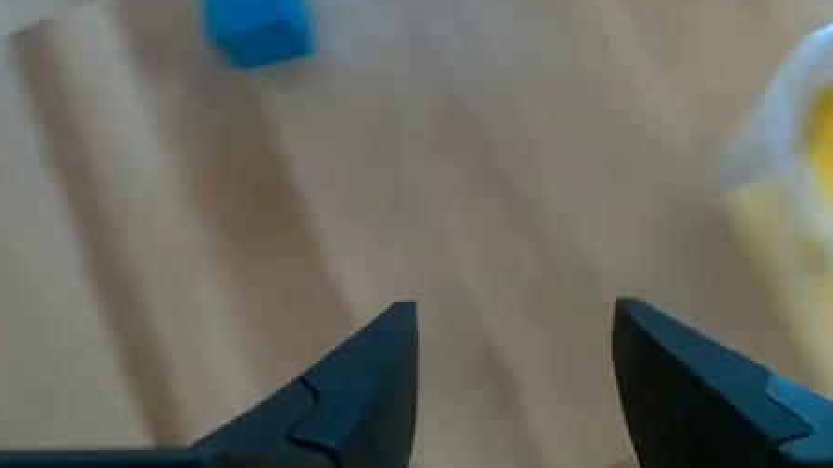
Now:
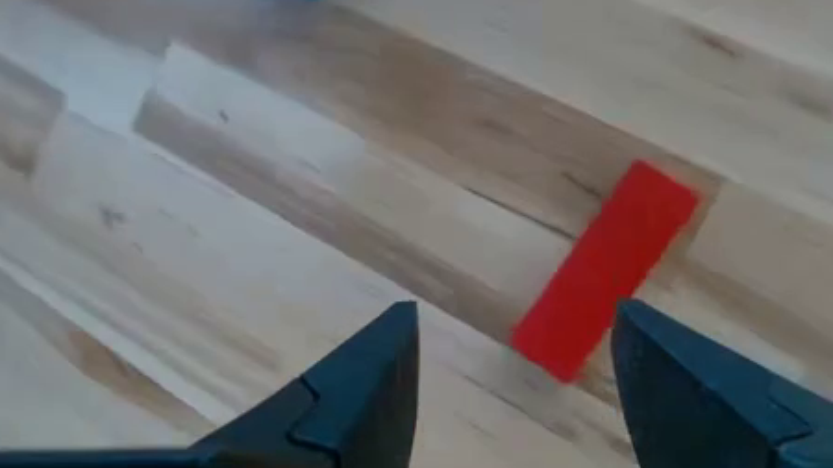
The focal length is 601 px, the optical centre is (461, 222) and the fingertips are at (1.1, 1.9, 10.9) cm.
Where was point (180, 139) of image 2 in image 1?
[44, 89]
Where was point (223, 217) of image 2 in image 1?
[23, 183]
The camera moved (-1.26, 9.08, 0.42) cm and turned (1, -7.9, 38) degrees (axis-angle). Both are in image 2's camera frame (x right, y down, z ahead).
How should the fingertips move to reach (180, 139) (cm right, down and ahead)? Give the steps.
Match in image 1: (44, 89)
Lens distortion: small
Without the rotation = (44, 89) rotated by (-1, 7.9, -38) degrees = (161, 346)
Parallax in y = 346 - 139 = 207 px
Pixels from centre = 346 - 222 = 124 px
Depth = (focal length * move down - pixels from centre * move ahead) / parallax = (601 * 9.08 - 124 * 0.42) / 207 = (5457.08 - 52.08) / 207 = 5405 / 207 = 26.1 cm
Right of the camera = (x - centre x) * depth / focal length = (180 - 461) * 26.1 / 601 = -12.2 cm
Down from the camera = (y - centre y) * depth / focal length = (139 - 222) * 26.1 / 601 = -3.6 cm
From the fingertips = (right, down, depth) - fingertips = (-12.2, -3.6, 26.1) - (1.1, 1.9, 10.9) = (-13.3, -5.5, 15.2) cm
Between the fingers? no
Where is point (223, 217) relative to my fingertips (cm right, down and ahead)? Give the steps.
Match in image 1: (23, 183)
Lens distortion: small
Without the rotation = (23, 183) rotated by (-1, 7.9, -38) degrees = (198, 427)
Parallax in y = 427 - 217 = 210 px
Pixels from centre = 427 - 222 = 205 px
Depth = (focal length * move down - pixels from centre * move ahead) / parallax = (601 * 9.08 - 205 * 0.42) / 210 = (5457.08 - 86.1) / 210 = 5370.98 / 210 = 25.6 cm
Right of the camera = (x - centre x) * depth / focal length = (223 - 461) * 25.6 / 601 = -10.1 cm
Down from the camera = (y - centre y) * depth / focal length = (217 - 222) * 25.6 / 601 = -0.2 cm
From the fingertips = (right, down, depth) - fingertips = (-10.1, -0.2, 25.6) - (1.1, 1.9, 10.9) = (-11.2, -2.1, 14.7) cm
Between the fingers? no
